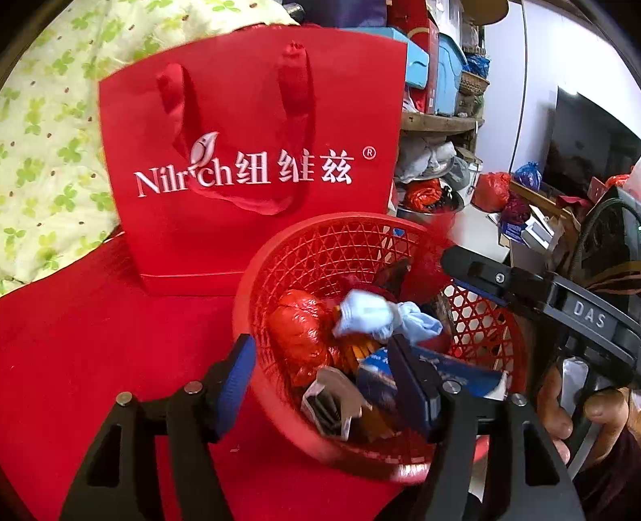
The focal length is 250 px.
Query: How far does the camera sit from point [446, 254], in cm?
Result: 13.4 cm.
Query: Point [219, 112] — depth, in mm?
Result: 199 mm.
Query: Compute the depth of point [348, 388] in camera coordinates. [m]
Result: 0.128 m.
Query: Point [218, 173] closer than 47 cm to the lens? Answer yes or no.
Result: Yes.
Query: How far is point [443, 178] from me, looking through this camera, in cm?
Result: 118.5 cm.
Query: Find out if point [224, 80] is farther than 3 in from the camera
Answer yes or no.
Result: Yes.
